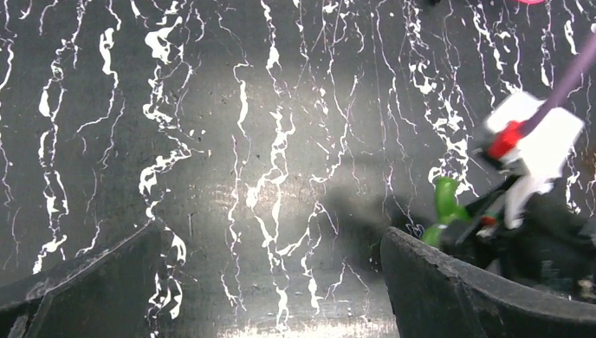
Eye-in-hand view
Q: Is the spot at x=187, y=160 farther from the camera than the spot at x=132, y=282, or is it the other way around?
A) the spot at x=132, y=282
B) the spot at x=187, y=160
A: B
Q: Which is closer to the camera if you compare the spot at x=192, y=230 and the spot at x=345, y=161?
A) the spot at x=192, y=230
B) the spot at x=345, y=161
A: A
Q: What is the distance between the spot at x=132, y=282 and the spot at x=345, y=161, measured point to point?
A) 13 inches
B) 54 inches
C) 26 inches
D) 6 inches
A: A
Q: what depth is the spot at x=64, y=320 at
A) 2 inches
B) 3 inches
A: B
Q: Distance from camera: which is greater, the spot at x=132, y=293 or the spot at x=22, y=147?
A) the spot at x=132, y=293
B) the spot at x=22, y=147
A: B
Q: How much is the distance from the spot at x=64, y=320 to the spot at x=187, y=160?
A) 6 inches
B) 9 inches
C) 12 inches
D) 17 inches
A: C
